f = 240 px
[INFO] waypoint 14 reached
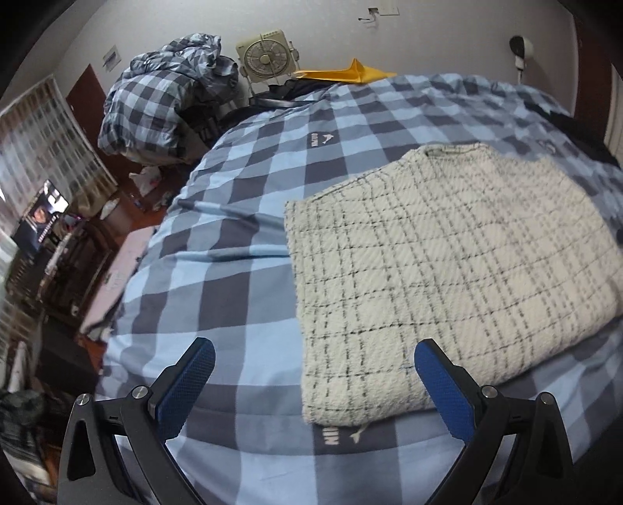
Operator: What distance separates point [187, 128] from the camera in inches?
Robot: 42.0 in or so.
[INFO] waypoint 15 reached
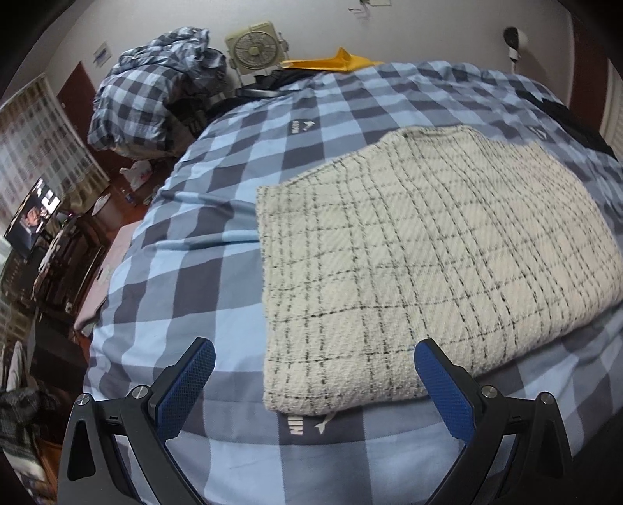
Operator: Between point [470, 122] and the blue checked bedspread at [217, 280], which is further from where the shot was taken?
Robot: Point [470, 122] lies farther out.
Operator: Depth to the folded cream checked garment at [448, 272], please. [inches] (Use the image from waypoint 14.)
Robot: 9.3 in or so.
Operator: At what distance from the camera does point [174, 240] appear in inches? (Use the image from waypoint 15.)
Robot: It's 13.6 in away.
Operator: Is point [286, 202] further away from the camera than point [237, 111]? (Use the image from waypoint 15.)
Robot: No
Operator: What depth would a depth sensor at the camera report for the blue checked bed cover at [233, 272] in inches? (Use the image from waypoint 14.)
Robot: 12.7 in, roughly.
